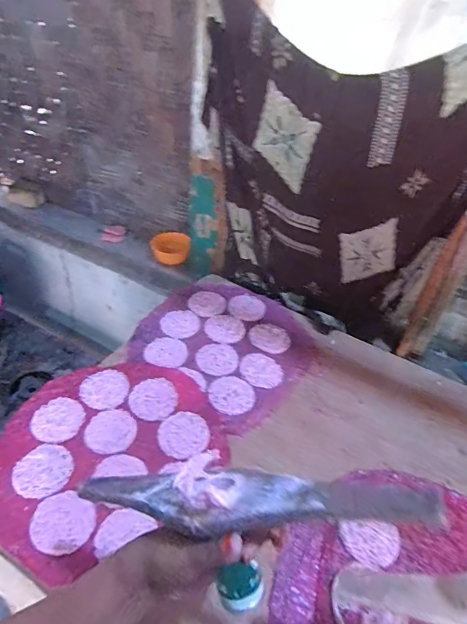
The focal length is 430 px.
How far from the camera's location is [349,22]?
2.300 ft

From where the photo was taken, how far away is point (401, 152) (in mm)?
690

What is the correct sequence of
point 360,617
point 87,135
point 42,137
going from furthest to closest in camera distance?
1. point 42,137
2. point 87,135
3. point 360,617

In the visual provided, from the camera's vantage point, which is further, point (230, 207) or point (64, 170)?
point (64, 170)

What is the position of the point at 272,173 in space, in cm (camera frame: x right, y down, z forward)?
(7.4, -27.0, 81.6)

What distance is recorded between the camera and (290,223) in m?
0.866

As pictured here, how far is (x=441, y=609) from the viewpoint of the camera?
0.336 metres

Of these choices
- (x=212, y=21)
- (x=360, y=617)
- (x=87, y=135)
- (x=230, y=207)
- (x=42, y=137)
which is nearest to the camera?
(x=360, y=617)

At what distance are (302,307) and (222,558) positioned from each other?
2.430ft

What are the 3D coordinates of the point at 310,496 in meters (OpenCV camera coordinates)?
(0.048, 0.116, 0.280)

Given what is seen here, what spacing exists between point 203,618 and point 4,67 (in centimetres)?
156.6

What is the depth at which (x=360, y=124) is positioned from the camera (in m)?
0.694

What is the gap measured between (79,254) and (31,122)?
0.443 meters

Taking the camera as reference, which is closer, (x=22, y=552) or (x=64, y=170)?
(x=22, y=552)

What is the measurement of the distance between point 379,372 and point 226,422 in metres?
0.327

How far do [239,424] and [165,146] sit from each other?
0.768 meters

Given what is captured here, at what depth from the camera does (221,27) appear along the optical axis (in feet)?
2.306

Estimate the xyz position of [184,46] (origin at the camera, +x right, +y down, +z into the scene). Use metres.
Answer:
(-0.107, -0.584, 0.896)

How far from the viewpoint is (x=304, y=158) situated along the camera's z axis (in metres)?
0.770

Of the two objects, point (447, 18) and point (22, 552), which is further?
point (447, 18)

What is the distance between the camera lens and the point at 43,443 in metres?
0.631

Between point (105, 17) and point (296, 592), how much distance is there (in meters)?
1.177

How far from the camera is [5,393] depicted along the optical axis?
1160mm
